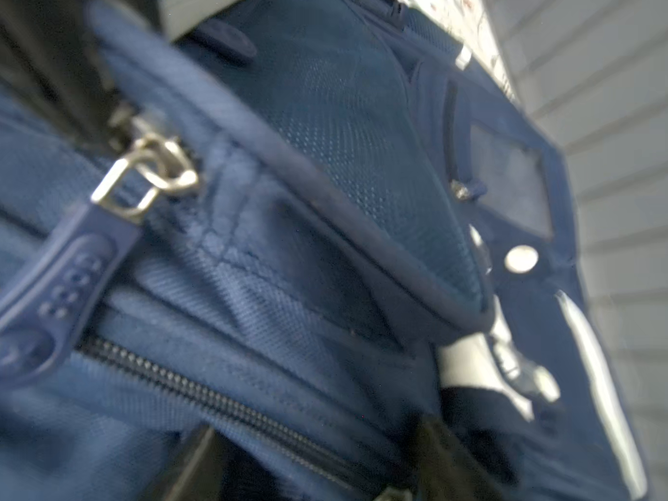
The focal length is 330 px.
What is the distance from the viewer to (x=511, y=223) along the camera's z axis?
0.785ft

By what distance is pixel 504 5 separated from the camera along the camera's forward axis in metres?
0.44

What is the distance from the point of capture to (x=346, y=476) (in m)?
0.08

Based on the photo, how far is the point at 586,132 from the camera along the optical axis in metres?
0.38

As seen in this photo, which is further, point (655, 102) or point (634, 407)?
point (634, 407)

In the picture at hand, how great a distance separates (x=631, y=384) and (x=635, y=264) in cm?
12.5

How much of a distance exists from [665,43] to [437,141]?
0.945 feet

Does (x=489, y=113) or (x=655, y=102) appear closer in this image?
(x=489, y=113)

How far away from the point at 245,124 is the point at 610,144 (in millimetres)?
451

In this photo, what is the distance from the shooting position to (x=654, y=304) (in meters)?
0.35

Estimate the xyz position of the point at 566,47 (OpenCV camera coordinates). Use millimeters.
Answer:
(273, -223, 389)

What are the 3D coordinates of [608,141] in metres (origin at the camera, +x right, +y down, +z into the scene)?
(0.301, -0.112, 0.368)

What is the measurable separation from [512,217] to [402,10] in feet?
0.55

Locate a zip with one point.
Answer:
(225, 405)

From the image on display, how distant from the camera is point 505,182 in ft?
0.83

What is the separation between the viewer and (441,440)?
0.07 m

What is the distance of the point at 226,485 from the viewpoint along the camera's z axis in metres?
0.07

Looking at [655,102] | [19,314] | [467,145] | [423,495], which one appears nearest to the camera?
[19,314]
